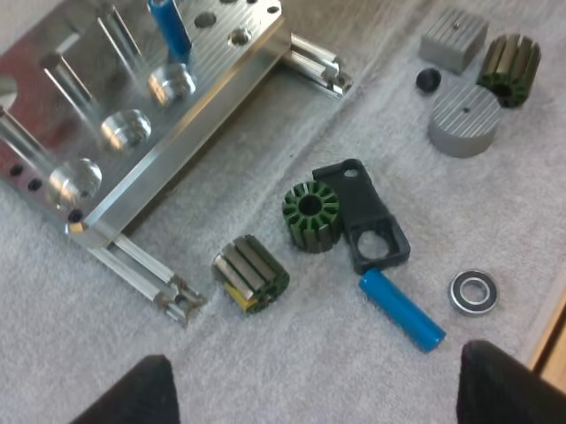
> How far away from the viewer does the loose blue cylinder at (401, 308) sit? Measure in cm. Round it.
Approximately 36 cm
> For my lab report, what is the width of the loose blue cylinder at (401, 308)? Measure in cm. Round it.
Approximately 2 cm
